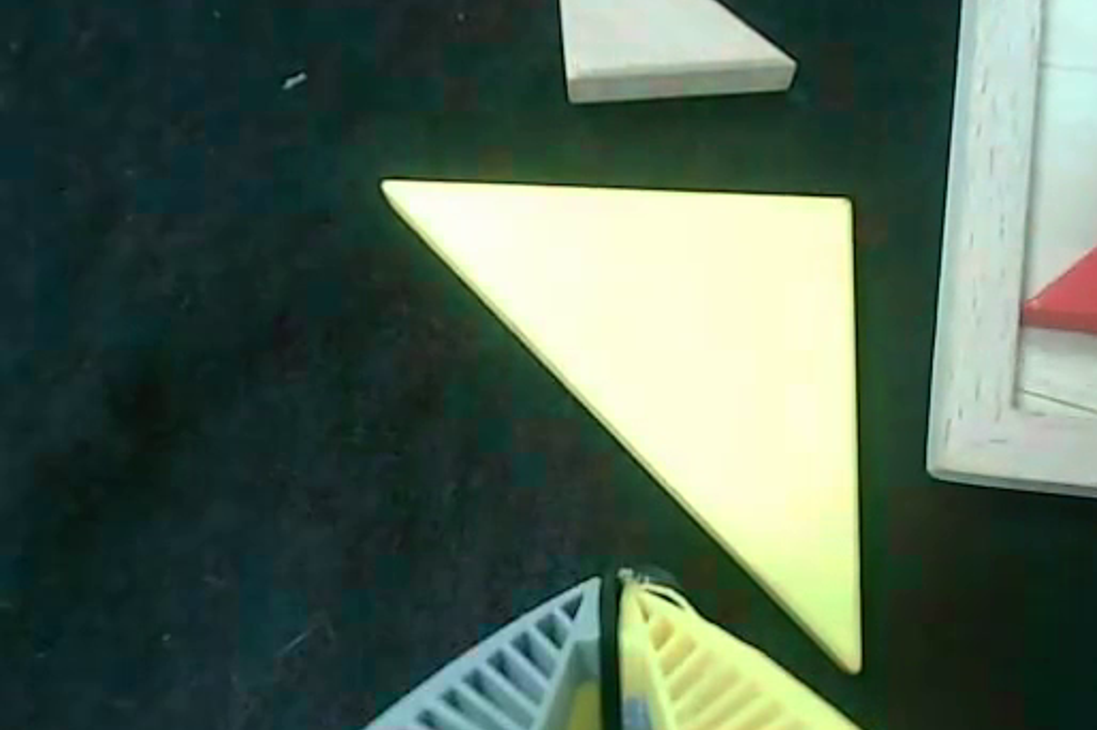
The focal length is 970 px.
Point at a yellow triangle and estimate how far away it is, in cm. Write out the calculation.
Pixel: (705, 368)
Edges: (613, 433), (848, 203)
Span in pixels = sqrt((848 - 613)^2 + (433 - 203)^2) = 329 px
Actual span: about 4.9 cm
Depth = focal length * actual span / span in pixels = 970 * 4.9 / 329 = 14.4 cm
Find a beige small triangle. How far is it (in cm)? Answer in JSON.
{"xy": [652, 37], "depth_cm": 14.7}
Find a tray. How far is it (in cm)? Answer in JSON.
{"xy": [980, 368], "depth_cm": 14.0}
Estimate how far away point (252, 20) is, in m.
0.15
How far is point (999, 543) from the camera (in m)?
0.14
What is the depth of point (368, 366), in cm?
14.1
